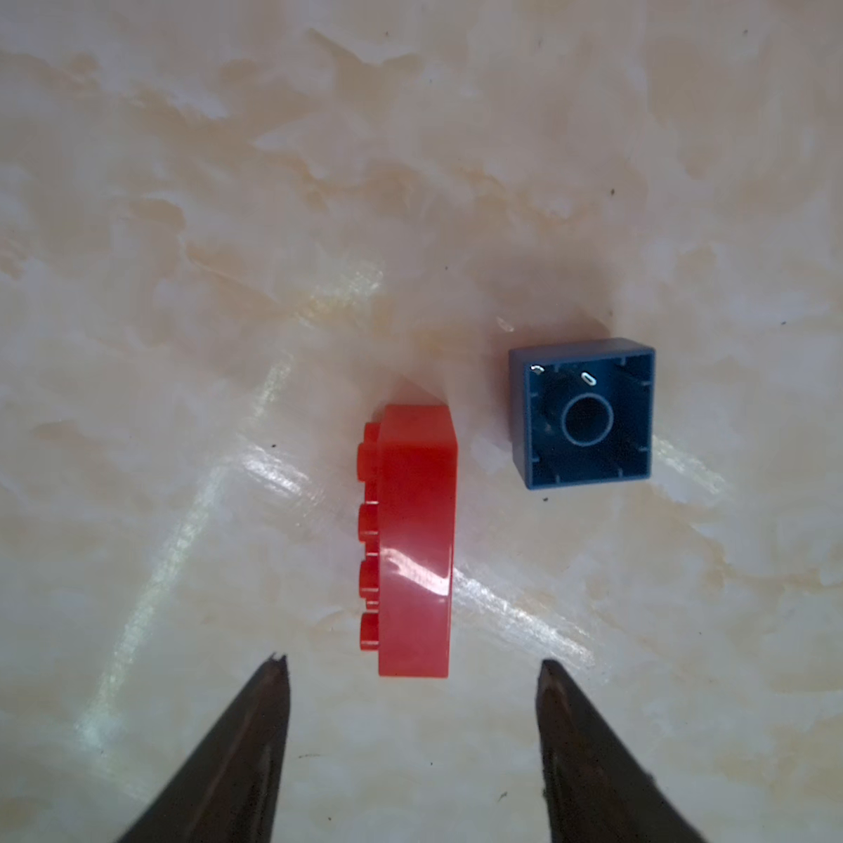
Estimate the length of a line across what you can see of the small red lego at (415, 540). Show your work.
Physical size ≈ 2.4 cm
Opposite edges: (360, 539), (453, 542)
Size in pixels = sqrt((453 - 360)^2 + (542 - 539)^2) = 93 px
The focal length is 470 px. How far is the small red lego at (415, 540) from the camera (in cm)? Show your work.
Depth = focal length * physical size / size in pixels = 470 * 2.4 / 93 = 12.1 cm
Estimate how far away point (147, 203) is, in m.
0.127
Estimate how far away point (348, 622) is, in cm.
16.2
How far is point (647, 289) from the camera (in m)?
0.132
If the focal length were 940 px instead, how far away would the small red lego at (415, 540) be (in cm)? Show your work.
Depth = focal length * physical size / size in pixels = 940 * 2.4 / 93 = 24.3 cm
